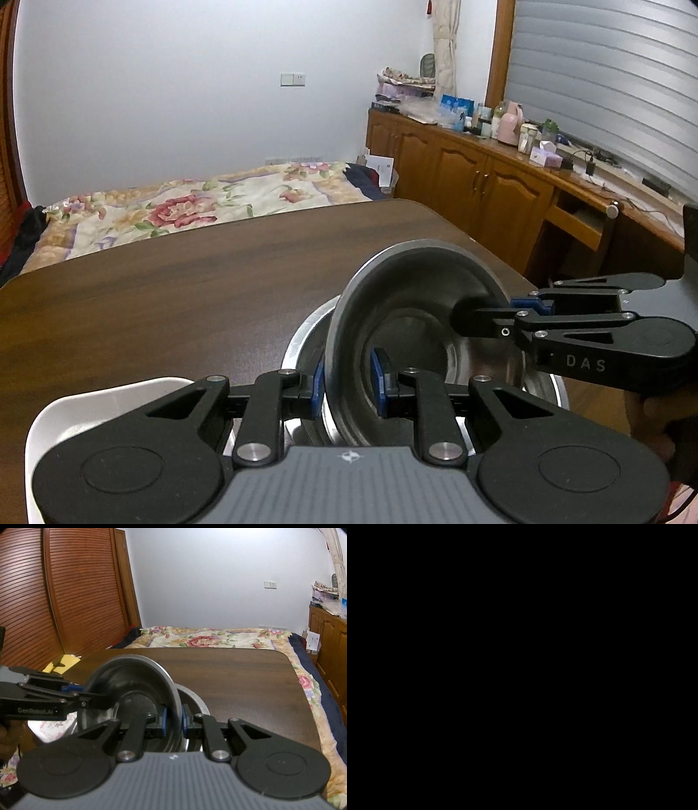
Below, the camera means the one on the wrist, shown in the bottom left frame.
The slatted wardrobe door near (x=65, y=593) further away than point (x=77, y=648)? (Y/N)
N
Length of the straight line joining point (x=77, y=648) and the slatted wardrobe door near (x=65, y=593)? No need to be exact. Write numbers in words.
Forty centimetres
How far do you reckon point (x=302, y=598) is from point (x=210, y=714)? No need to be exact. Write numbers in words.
Two hundred sixteen centimetres
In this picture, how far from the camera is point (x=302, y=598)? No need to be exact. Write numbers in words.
One hundred thirty-seven centimetres
